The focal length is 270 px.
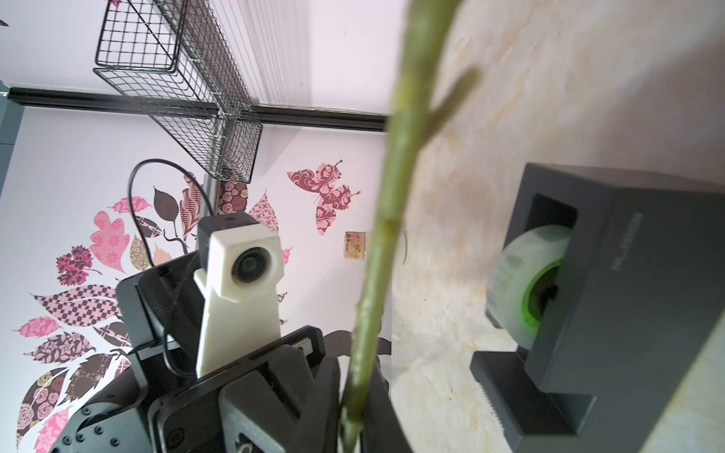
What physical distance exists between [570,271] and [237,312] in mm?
163

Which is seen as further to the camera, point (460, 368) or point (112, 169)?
point (112, 169)

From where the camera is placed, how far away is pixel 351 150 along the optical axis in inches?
28.16

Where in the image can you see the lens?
[251, 264]

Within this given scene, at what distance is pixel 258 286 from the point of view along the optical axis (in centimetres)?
15.1

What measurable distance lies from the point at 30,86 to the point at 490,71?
99.6 centimetres

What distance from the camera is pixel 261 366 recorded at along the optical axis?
0.500 ft

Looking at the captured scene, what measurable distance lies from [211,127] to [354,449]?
2.409 ft

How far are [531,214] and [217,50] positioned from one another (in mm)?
589

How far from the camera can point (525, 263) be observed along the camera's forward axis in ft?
0.376

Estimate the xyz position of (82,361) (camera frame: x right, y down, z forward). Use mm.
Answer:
(-613, 276, 564)

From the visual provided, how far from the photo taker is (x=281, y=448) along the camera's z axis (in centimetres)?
11.3

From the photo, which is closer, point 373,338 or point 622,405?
point 373,338

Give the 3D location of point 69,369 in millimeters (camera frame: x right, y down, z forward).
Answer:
(-636, 291, 558)

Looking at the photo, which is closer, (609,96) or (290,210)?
(609,96)

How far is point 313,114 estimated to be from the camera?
0.675m

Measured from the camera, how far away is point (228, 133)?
0.650 m

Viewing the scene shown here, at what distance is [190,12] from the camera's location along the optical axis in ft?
1.295
